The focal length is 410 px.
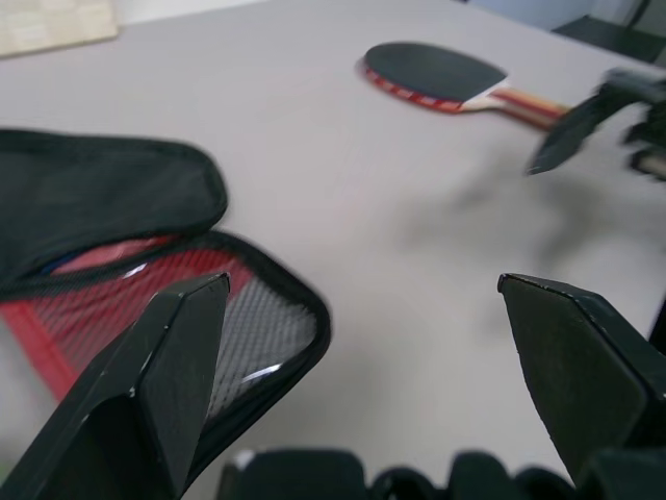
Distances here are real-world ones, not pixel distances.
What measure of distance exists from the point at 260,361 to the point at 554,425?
138 mm

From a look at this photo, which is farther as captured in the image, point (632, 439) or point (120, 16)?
point (120, 16)

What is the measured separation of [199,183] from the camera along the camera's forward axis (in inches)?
10.84

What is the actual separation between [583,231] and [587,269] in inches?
1.44

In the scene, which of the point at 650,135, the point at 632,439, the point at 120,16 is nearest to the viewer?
the point at 632,439

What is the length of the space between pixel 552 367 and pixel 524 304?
0.053ft

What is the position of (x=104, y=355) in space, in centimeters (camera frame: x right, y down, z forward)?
(-3.7, 1.7, 6.6)

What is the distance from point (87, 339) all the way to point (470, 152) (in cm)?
30.3

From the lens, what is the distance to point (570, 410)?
0.075 m

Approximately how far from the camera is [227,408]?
0.173 meters

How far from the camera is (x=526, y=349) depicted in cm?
9.1

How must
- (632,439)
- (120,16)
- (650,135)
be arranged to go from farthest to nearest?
1. (120,16)
2. (650,135)
3. (632,439)

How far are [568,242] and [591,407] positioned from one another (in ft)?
0.798

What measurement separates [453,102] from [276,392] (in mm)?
324

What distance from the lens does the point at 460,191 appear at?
30.5cm

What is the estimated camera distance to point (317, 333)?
206 mm

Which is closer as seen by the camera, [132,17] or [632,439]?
[632,439]

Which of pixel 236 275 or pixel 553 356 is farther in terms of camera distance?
pixel 236 275

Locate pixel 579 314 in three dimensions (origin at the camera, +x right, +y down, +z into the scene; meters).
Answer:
(0.045, 0.011, 0.074)

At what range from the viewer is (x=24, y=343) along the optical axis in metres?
0.186

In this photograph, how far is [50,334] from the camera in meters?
0.190

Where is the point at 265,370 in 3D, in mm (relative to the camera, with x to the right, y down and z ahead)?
(-31, 55, 190)

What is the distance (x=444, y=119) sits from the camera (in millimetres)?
378
